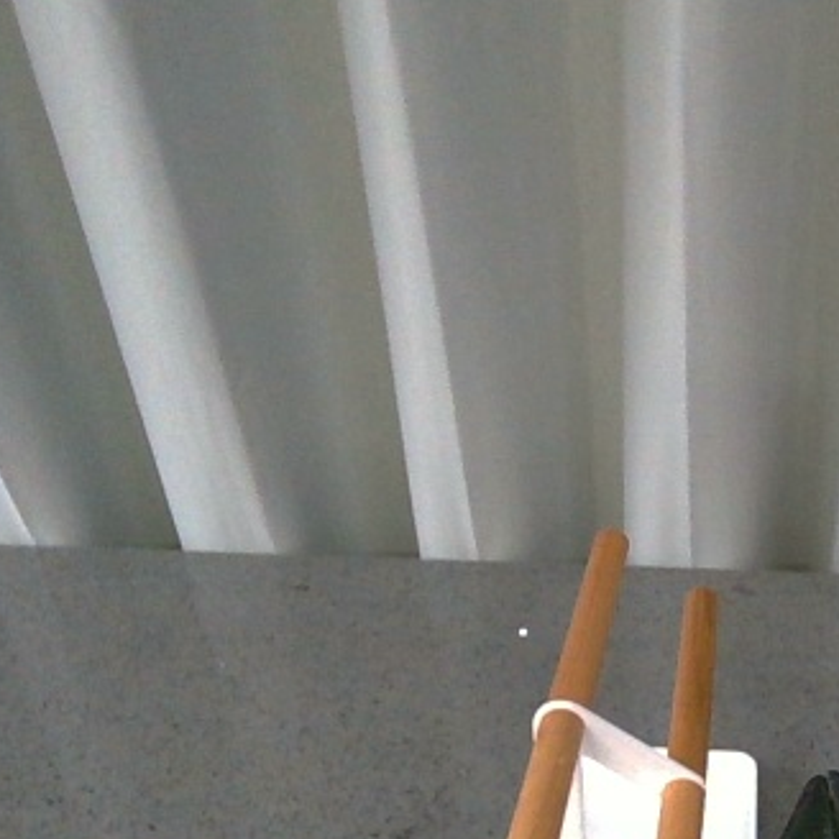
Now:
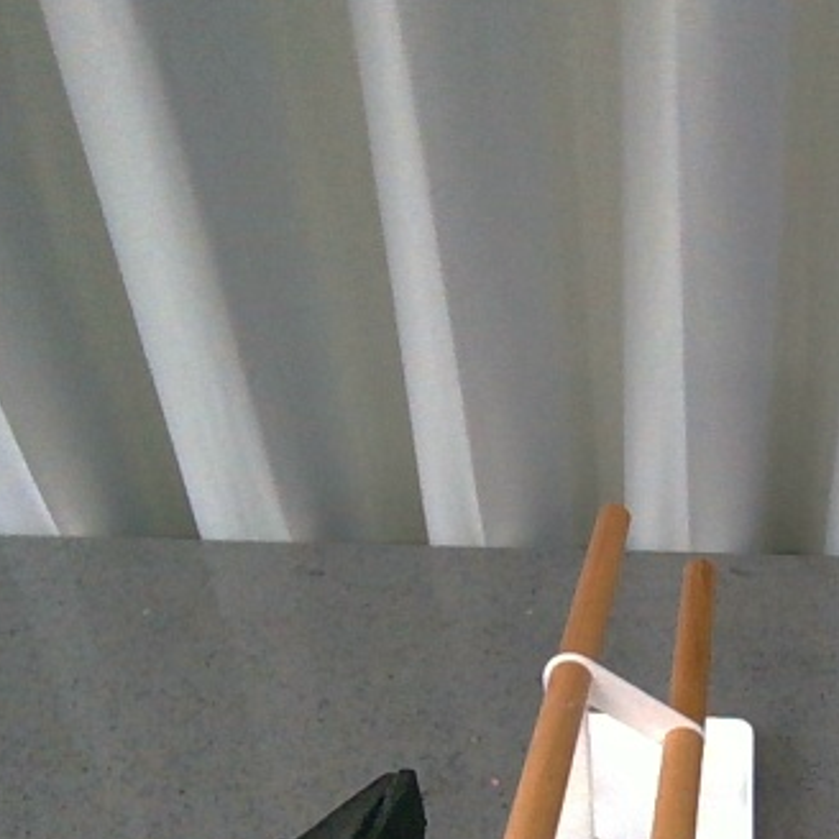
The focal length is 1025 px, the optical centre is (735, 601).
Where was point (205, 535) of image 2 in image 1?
[187, 546]
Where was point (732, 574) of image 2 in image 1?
[735, 592]
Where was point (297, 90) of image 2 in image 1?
[282, 84]
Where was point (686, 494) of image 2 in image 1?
[688, 510]
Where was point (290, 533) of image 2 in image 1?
[274, 543]
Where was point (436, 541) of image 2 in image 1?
[427, 554]
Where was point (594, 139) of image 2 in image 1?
[594, 138]
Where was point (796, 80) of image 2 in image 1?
[808, 78]
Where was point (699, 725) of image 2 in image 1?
[700, 773]
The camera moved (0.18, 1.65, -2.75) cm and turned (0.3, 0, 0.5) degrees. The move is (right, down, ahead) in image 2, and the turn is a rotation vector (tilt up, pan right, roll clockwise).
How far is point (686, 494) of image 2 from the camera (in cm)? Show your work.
In image 1: (688, 510)
Lens distortion: small
With the camera's turn undone = (688, 510) rotated by (-0.3, 0, -0.5) degrees = (687, 516)
Shift in y = 516 - 494 = 22 px
Pixels from centre = 516 - 601 = -85 px
Depth = (focal length · move down - pixels from centre · move ahead) / shift = (1025 · 1.65 - (-85) · (-2.75)) / 22 = (1691.25 - 233.75) / 22 = 1457.5 / 22 = 66.2 cm
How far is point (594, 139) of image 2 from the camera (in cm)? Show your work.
In image 1: (594, 138)
Lens distortion: small
With the camera's turn undone = (594, 138) rotated by (-0.3, 0, -0.5) degrees = (590, 146)
Shift in y = 146 - 139 = 7 px, too small to triangulate
Depth by eye ≈ 57.5 cm
